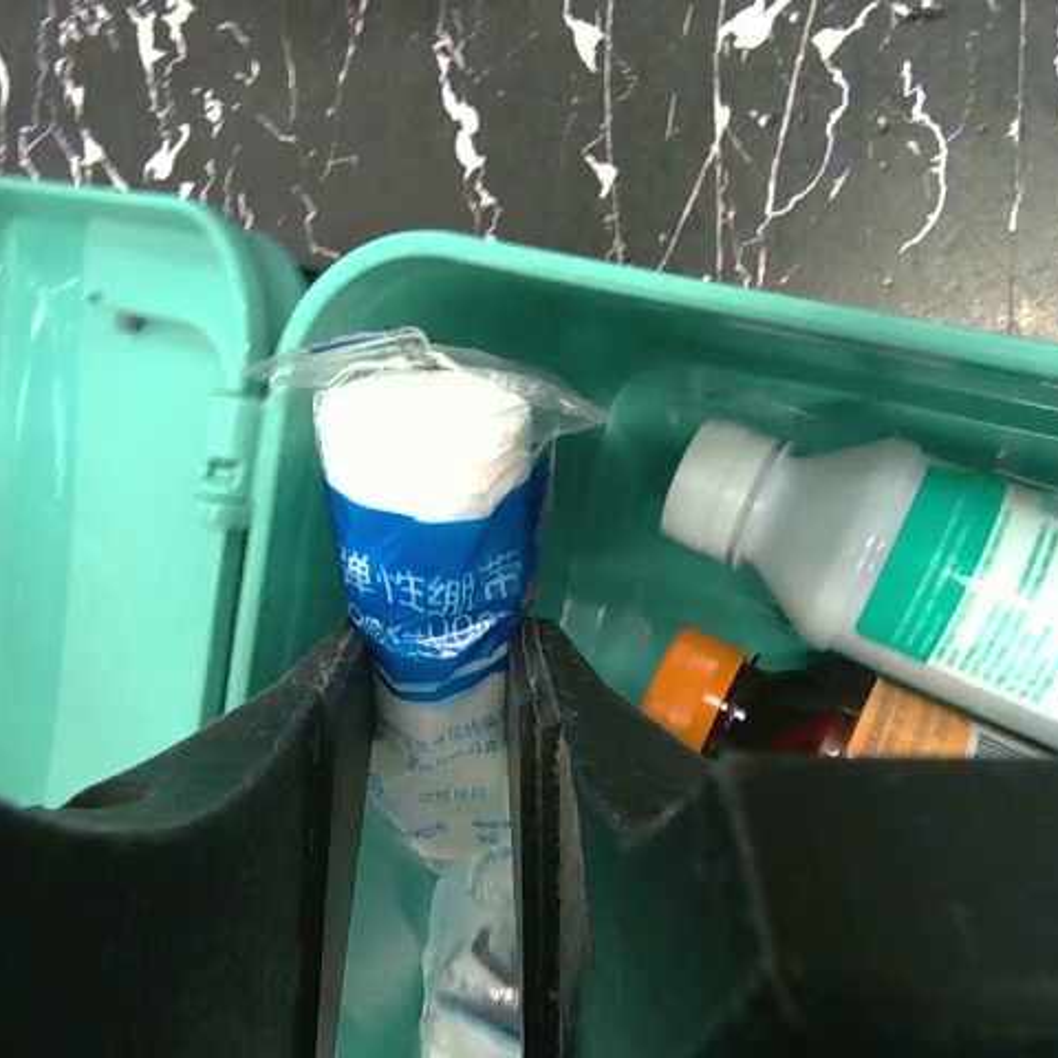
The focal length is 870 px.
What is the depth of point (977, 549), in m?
0.15
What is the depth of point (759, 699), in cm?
18.4
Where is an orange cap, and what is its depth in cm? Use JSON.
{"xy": [693, 682], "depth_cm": 18.6}
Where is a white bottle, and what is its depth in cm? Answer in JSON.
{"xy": [1026, 607], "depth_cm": 14.9}
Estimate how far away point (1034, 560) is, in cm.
14.9
